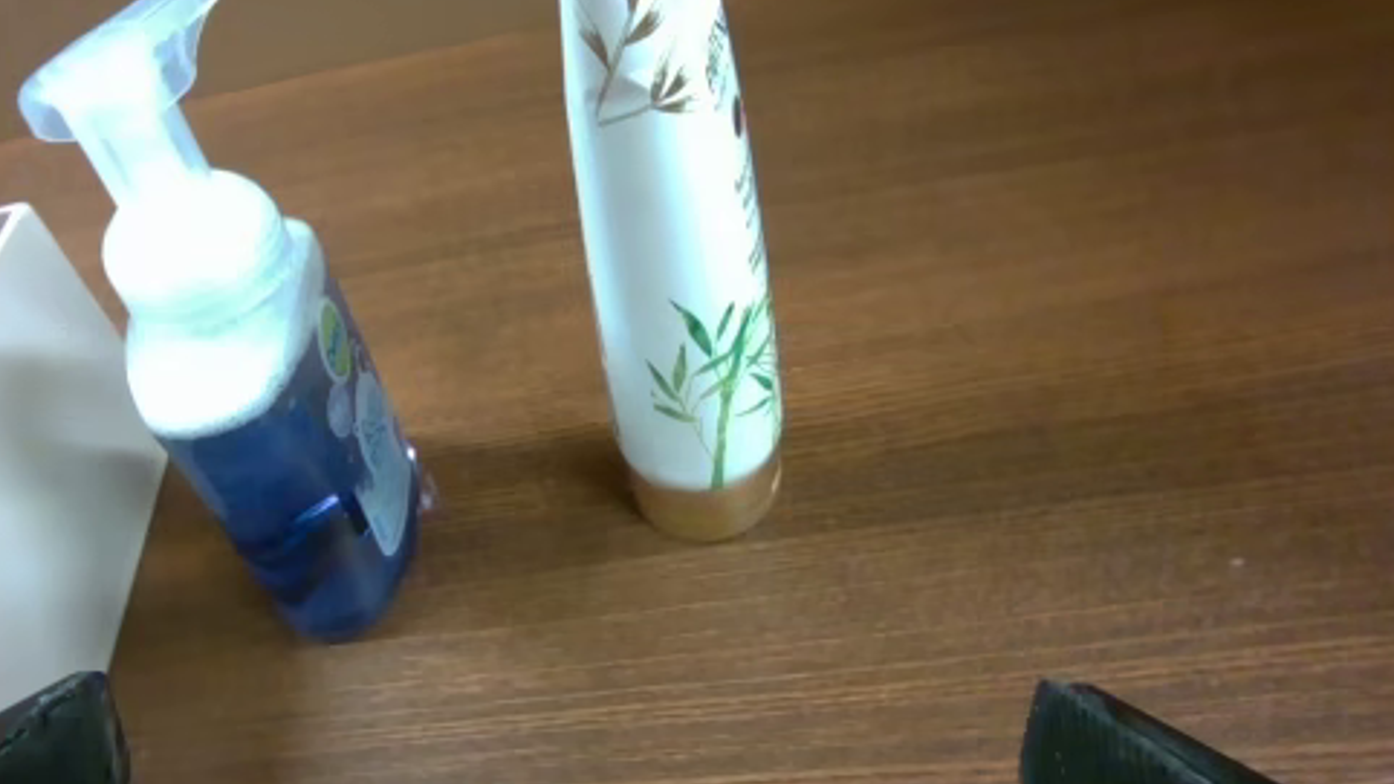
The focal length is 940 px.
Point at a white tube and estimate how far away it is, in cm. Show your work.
Pixel: (672, 209)
Opposite edges: (578, 210), (755, 183)
Apparent size = √((755 - 578)² + (210 - 183)²) = 179 px
True size ≈ 4.0 cm
Distance = focal length × true size / apparent size = 940 × 4.0 / 179 = 21.0 cm
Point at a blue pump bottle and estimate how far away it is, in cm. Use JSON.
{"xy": [255, 354], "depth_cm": 21.8}
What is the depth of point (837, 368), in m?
0.328
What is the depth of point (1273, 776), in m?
0.212
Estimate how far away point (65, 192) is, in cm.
53.2
